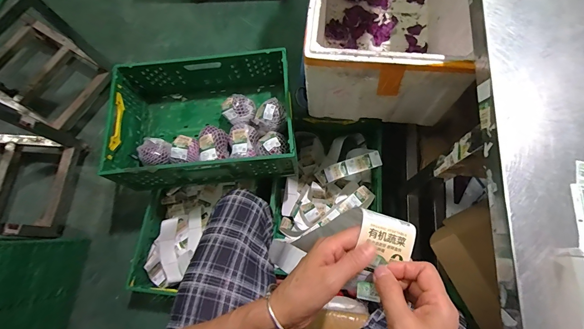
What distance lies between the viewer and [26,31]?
1485mm

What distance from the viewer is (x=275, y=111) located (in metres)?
1.041

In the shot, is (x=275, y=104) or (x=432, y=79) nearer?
(x=432, y=79)

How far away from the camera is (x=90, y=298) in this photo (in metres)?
1.245

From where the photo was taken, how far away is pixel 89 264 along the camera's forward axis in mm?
1250

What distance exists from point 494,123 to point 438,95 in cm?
34.4

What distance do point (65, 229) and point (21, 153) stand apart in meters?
0.390

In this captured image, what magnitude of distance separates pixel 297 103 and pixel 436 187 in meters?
0.582

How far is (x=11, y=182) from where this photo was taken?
54.53 inches

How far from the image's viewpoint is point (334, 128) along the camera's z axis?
1.296 meters

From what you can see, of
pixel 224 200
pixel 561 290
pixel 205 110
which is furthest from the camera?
pixel 205 110

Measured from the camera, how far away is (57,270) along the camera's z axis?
1.161 m

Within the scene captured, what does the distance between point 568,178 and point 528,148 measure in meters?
0.072

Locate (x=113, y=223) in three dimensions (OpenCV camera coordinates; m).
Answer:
(-0.799, 0.264, 1.405)

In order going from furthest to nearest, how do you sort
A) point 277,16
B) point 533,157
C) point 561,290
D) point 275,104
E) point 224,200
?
point 277,16 → point 275,104 → point 224,200 → point 533,157 → point 561,290

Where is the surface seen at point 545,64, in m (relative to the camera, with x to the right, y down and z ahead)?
(0.456, -0.180, 0.522)

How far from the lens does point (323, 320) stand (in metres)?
0.585

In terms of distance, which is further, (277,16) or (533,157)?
(277,16)

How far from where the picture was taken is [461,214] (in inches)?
37.10

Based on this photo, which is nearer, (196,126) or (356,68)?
(356,68)

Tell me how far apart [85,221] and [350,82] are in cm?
133.3

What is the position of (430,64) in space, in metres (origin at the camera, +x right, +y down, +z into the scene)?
(0.328, -0.237, 0.699)

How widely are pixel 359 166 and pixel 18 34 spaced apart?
172.7cm
